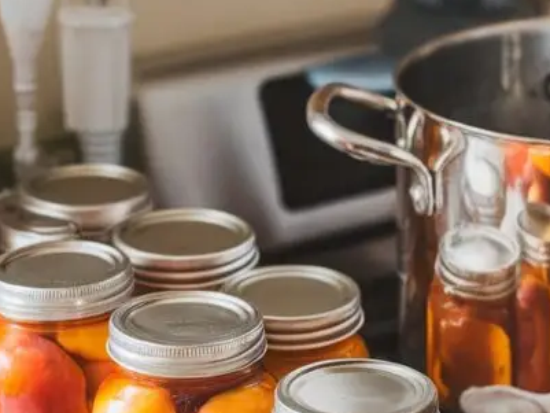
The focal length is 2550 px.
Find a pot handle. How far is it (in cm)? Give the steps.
Pixel: (366, 140)
Endpoints: (314, 91), (434, 195)
Apparent span = √((434 - 314)² + (195 - 91)²) = 159 px
Real span ≈ 9.5 cm
Depth = focal length × real span / apparent span = 2550 × 9.5 / 159 = 152.4 cm
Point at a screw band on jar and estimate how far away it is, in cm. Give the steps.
Pixel: (185, 336)
Endpoints: (109, 338), (264, 335)
Apparent span = √((264 - 109)² + (338 - 335)²) = 155 px
Real span ≈ 8.4 cm
Depth = focal length × real span / apparent span = 2550 × 8.4 / 155 = 138.2 cm
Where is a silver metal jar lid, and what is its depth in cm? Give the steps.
Pixel: (357, 408)
Endpoints: (275, 406), (439, 410)
Apparent span = √((439 - 275)² + (410 - 406)²) = 164 px
Real span ≈ 8.6 cm
Depth = focal length × real span / apparent span = 2550 × 8.6 / 164 = 133.7 cm
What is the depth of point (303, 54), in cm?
184.2
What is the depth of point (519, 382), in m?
1.493
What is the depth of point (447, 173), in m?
1.488
